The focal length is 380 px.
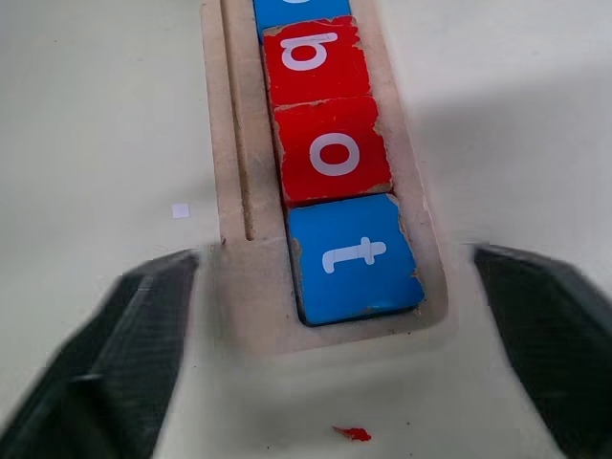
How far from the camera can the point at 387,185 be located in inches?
3.91

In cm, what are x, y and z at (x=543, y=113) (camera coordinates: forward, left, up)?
(11.8, -7.6, 3.6)

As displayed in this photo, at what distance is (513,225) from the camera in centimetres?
10.7

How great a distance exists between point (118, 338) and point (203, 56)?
0.323ft

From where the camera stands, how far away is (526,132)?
116 mm

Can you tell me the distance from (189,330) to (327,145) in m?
0.062

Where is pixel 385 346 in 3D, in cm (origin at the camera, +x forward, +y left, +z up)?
(9.9, -2.2, -3.1)

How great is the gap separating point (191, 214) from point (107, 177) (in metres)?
0.030

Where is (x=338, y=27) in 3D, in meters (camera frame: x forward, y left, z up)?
(0.116, -0.012, 0.062)

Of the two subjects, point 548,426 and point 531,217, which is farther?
point 531,217

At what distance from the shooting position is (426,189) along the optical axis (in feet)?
0.362

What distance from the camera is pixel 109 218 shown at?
112mm

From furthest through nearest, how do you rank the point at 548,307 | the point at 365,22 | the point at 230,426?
the point at 365,22 → the point at 230,426 → the point at 548,307

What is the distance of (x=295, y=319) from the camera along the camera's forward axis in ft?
0.327

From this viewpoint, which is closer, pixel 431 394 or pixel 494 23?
pixel 431 394

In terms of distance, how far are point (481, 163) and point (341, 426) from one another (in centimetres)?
8.5

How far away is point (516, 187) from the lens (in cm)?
11.0

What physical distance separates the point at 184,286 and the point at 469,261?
0.076 m

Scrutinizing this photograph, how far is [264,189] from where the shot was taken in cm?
10.9

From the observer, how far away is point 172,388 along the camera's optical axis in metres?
0.075

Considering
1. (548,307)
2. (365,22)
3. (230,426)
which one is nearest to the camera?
(548,307)

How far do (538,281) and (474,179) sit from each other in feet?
0.153

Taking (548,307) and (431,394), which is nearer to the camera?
(548,307)
